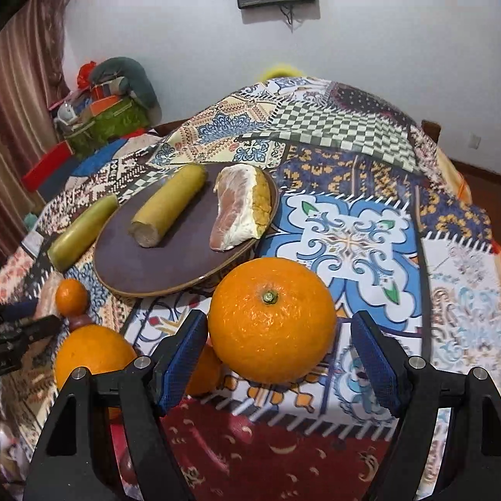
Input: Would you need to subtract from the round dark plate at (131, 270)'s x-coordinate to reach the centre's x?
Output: no
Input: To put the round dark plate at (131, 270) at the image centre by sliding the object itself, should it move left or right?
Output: right
